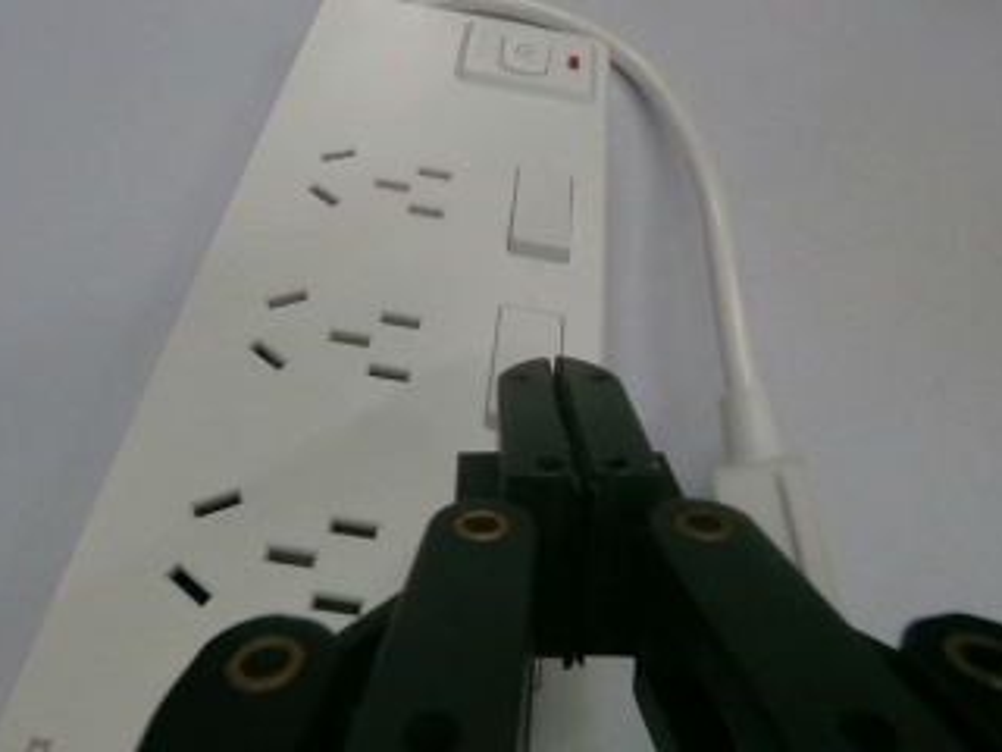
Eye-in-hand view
the switch at (543, 183) width, estimated (meters) ... 0.013
